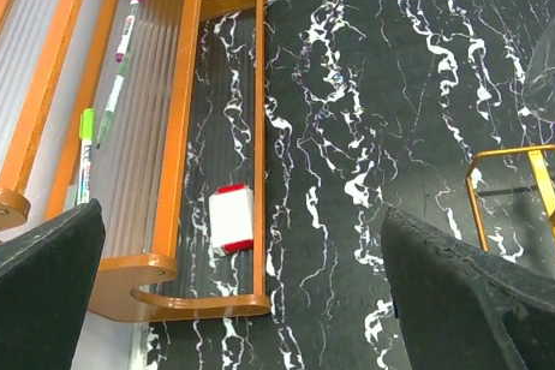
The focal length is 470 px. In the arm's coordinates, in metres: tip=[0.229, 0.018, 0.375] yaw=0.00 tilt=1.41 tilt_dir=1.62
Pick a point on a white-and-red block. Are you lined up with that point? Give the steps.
White-and-red block: at (232, 218)
Spot straight below the gripper: (350, 358)
Offset right in the image ≈ -0.117 m
Offset up in the image ≈ 0.153 m
Image right, in the arm's axes = (cos(yaw), sin(yaw)) = (cos(0.00), sin(0.00)) = (1.000, 0.000)
Image up, in the arm's axes = (-sin(yaw), cos(yaw)) = (0.000, 1.000)
Move = offset right · image right + offset up · image up = -0.117 · (1.000, 0.000) + 0.153 · (0.000, 1.000) = (-0.117, 0.153) m
New position = tip + move = (0.229, 0.018) + (-0.117, 0.153) = (0.112, 0.171) m
Length of the move = √((-0.117)² + 0.153²) = 0.193 m
Lined up (within 0.02 m)? 0.193 ≥ 0.02, so no
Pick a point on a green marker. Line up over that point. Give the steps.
Green marker: at (87, 132)
Spot straight below the gripper: (350, 358)
Offset right in the image ≈ -0.236 m
Offset up in the image ≈ 0.209 m
Image right, in the arm's axes = (cos(yaw), sin(yaw)) = (cos(0.00), sin(0.00)) = (1.000, 0.000)
Image up, in the arm's axes = (-sin(yaw), cos(yaw)) = (0.000, 1.000)
Move = offset right · image right + offset up · image up = -0.236 · (1.000, 0.000) + 0.209 · (0.000, 1.000) = (-0.236, 0.209) m
New position = tip + move = (0.229, 0.018) + (-0.236, 0.209) = (-0.007, 0.227) m
Length of the move = √((-0.236)² + 0.209²) = 0.315 m
Lined up to begin with (within 0.02 m)? 0.315 ≥ 0.02, so no
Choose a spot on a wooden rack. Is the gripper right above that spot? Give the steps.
Wooden rack: at (175, 102)
Spot straight below the gripper: (350, 358)
Offset right in the image ≈ -0.136 m
Offset up in the image ≈ 0.226 m
Image right, in the arm's axes = (cos(yaw), sin(yaw)) = (cos(0.00), sin(0.00)) = (1.000, 0.000)
Image up, in the arm's axes = (-sin(yaw), cos(yaw)) = (0.000, 1.000)
Move = offset right · image right + offset up · image up = -0.136 · (1.000, 0.000) + 0.226 · (0.000, 1.000) = (-0.136, 0.226) m
New position = tip + move = (0.229, 0.018) + (-0.136, 0.226) = (0.093, 0.244) m
Length of the move = √((-0.136)² + 0.226²) = 0.264 m
Lined up (within 0.02 m)? 0.264 ≥ 0.02, so no
